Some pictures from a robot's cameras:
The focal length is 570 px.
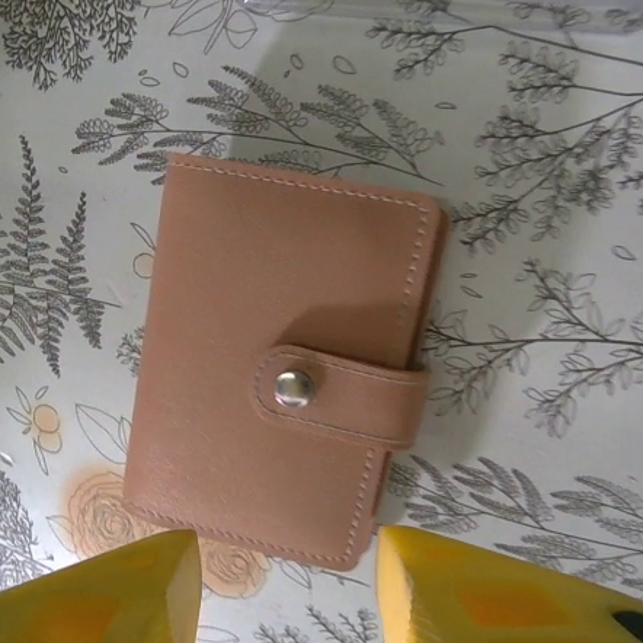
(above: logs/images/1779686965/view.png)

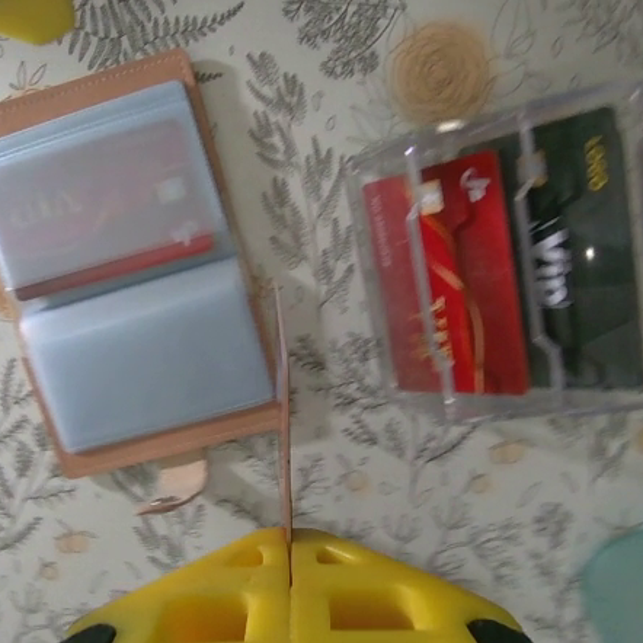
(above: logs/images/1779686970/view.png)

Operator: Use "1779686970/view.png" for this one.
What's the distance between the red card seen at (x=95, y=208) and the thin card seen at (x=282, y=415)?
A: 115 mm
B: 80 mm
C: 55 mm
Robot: A
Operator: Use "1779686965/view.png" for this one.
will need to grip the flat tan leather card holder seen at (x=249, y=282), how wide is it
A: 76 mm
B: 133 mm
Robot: A
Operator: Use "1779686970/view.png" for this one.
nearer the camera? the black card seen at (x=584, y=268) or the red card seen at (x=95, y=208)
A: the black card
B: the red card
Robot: A
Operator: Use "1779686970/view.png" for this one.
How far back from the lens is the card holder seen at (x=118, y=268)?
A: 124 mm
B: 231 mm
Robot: B
